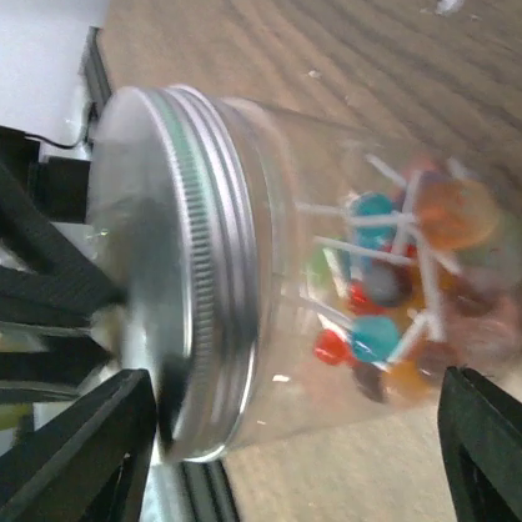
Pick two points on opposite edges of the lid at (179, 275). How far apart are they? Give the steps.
Actual span ≈ 7.9 cm
Edges: (149, 91), (210, 459)
Span in pixels = sqrt((210 - 149)^2 + (459 - 91)^2) = 373 px
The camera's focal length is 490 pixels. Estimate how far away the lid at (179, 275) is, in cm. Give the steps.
Depth = focal length * actual span / span in pixels = 490 * 7.9 / 373 = 10.4 cm
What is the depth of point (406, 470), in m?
0.171
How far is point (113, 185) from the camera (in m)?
0.124
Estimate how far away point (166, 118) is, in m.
0.098
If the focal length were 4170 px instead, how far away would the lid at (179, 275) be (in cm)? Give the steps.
Depth = focal length * actual span / span in pixels = 4170 * 7.9 / 373 = 88.3 cm
